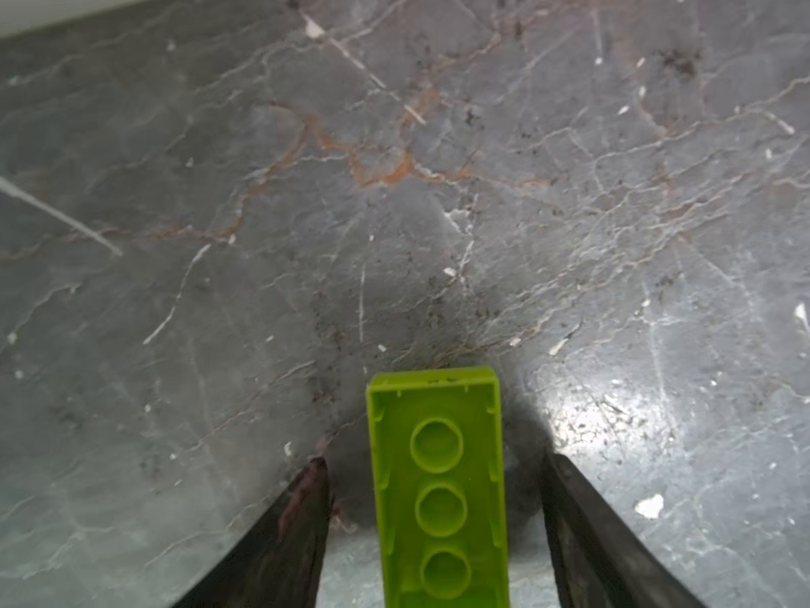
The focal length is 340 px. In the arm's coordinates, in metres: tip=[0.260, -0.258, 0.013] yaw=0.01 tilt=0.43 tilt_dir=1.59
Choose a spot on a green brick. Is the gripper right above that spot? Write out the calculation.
Green brick: at (439, 489)
Going straight down, the gripper lands at: (435, 485)
Gap right in the picture ≈ 0.001 m
Gap up in the picture ≈ 0.003 m
Picture right, in the arm's axes = (cos(yaw), sin(yaw)) = (cos(0.01), sin(0.01)) = (1.000, 0.010)
Picture up, in the arm's axes = (-sin(yaw), cos(yaw)) = (-0.010, 1.000)
Move = gap right · picture right + gap up · picture up = 0.001 · (1.000, 0.010) + 0.003 · (-0.010, 1.000) = (0.001, 0.003) m
Target = tip + move = (0.260, -0.258) + (0.001, 0.003) = (0.261, -0.255) m
Distance to move = √(0.001² + 0.003²) = 0.003 m
Lined up (within 0.02 m)? 0.003 < 0.02, so yes
